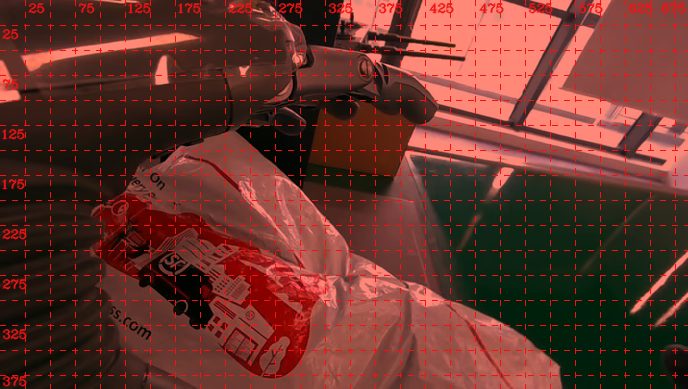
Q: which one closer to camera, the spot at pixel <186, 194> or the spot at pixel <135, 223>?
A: the spot at pixel <135, 223>
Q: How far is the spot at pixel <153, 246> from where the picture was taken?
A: 6.9 in
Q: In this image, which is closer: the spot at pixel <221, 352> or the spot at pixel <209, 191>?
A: the spot at pixel <221, 352>
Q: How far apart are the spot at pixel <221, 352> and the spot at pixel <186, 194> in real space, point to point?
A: 3.9 in
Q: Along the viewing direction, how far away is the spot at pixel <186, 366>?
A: 6.0 in
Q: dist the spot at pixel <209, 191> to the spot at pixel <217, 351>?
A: 3.8 in
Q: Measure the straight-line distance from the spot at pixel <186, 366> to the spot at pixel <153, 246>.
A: 2.4 in
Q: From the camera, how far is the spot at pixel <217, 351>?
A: 6.0 in
